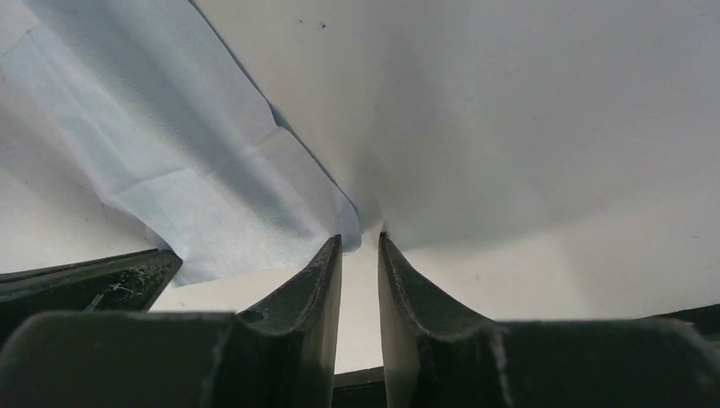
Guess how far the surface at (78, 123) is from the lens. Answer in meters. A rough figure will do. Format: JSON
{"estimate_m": 0.17}
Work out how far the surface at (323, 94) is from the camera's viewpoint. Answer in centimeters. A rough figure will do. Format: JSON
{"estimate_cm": 12}
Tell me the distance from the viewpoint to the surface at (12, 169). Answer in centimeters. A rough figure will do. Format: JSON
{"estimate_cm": 21}
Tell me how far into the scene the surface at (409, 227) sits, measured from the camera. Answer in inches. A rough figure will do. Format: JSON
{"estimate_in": 6}
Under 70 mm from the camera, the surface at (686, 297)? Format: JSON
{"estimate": false}
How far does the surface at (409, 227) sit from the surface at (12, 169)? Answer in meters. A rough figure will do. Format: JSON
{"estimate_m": 0.24}
